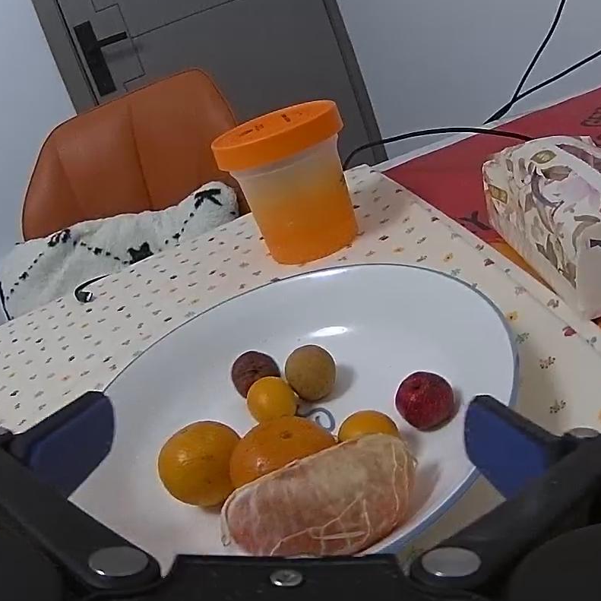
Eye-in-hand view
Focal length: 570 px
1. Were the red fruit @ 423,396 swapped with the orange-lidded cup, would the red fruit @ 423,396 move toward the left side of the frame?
Yes
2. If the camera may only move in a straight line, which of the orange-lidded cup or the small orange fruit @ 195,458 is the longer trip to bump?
The orange-lidded cup
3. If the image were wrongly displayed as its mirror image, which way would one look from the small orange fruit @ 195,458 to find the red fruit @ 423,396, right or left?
Left
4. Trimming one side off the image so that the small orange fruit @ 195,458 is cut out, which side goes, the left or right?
Left
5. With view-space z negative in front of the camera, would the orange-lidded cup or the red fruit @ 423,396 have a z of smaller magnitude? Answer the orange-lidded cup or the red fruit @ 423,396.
The red fruit
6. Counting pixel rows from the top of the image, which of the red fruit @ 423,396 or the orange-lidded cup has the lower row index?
The orange-lidded cup
